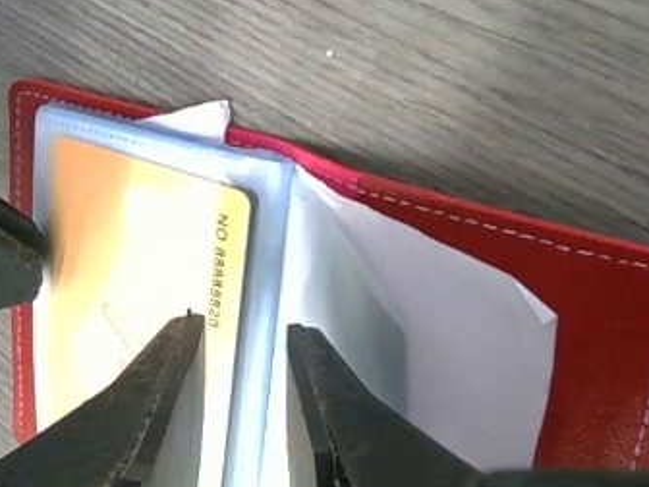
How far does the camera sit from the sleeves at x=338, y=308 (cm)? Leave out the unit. 15.8
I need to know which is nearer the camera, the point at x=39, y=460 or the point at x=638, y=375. point at x=39, y=460
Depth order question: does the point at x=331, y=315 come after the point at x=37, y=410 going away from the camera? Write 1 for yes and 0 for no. 0
